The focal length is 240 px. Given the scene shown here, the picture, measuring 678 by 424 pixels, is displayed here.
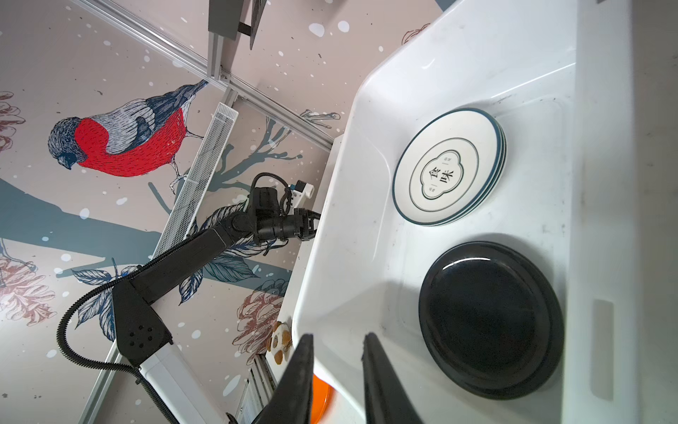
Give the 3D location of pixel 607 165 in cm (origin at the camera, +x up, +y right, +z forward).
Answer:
(2.0, 13.8, 12.1)

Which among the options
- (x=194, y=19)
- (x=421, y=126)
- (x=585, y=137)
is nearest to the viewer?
(x=585, y=137)

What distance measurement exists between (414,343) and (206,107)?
78.1 cm

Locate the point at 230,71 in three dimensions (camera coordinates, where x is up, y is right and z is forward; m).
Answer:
(0.382, -0.320, 0.708)

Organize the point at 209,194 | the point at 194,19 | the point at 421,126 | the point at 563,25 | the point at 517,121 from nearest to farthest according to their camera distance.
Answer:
the point at 563,25, the point at 517,121, the point at 421,126, the point at 194,19, the point at 209,194

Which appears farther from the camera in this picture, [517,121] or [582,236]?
[517,121]

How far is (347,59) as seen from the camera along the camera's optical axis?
53.2 cm

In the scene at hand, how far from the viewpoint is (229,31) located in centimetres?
32.8

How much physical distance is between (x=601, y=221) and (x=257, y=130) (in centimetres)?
81.9

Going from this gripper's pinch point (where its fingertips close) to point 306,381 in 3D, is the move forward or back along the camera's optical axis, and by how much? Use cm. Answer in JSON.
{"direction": "back", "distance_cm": 2.3}

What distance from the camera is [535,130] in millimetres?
293

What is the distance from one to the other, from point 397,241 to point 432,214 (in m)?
0.086

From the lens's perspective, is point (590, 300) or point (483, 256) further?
point (483, 256)

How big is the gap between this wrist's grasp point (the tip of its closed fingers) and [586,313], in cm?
11.8

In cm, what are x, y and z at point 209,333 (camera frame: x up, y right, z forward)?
(-35.3, -39.0, 71.9)

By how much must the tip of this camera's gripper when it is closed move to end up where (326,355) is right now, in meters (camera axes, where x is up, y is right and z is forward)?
(-0.115, -0.012, 0.191)

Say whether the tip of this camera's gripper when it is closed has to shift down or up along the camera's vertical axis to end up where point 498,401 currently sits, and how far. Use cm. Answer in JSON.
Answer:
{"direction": "down", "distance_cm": 12.8}

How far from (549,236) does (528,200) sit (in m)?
0.045

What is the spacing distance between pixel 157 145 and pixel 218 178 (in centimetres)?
17.1

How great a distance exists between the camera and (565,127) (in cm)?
26.8

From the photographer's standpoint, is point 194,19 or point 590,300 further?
point 194,19

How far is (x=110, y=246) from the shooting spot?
0.611 metres

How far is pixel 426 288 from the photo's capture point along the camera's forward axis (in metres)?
0.321

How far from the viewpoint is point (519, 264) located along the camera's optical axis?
0.244m

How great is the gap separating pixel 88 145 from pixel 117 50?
9.51 inches

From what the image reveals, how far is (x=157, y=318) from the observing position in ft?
1.345

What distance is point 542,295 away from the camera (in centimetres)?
22.1
